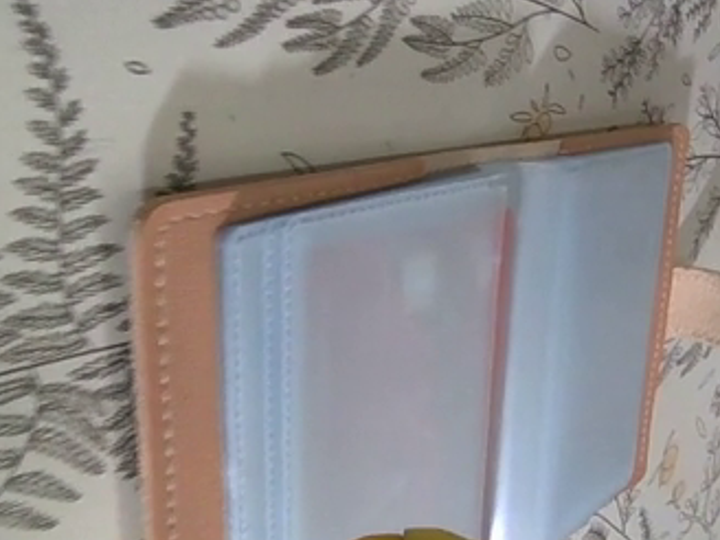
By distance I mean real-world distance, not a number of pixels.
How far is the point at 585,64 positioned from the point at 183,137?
105 millimetres

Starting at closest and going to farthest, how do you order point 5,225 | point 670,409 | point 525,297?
point 5,225 < point 525,297 < point 670,409

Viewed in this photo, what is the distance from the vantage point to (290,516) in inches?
5.66

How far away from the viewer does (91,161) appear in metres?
0.115

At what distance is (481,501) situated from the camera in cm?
18.3

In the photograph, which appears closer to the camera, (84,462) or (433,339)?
(84,462)

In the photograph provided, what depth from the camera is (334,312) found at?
0.455 ft

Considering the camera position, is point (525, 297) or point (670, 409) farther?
point (670, 409)

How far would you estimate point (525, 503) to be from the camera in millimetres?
196

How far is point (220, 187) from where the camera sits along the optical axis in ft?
0.429

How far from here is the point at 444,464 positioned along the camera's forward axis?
0.170 meters

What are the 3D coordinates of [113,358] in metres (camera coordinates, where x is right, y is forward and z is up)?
(-0.036, 0.125, -0.013)

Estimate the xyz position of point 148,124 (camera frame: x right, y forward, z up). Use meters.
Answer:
(-0.029, 0.120, 0.020)

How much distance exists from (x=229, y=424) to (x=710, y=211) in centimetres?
18.2

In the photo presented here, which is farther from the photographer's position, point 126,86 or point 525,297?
point 525,297

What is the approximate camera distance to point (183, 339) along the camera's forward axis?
0.125m

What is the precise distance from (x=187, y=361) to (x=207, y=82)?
0.041 meters

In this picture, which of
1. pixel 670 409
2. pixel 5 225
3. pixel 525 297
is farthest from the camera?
pixel 670 409

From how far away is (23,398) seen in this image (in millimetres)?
116

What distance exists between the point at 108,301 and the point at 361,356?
0.144 feet

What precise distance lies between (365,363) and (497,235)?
3.7 centimetres

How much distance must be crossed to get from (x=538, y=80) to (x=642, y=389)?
0.094 meters

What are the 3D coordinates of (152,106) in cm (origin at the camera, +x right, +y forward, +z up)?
(-2.9, 12.0, 2.3)
